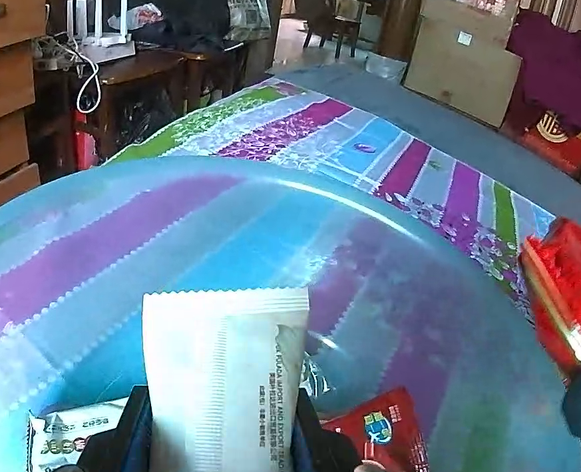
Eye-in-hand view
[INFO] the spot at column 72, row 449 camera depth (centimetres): 17.9
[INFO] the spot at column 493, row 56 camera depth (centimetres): 137.5
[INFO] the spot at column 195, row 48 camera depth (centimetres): 141.0
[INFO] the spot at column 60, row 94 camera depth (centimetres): 106.1
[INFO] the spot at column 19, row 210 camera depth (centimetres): 19.4
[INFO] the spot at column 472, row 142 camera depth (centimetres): 97.3
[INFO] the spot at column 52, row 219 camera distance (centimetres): 21.4
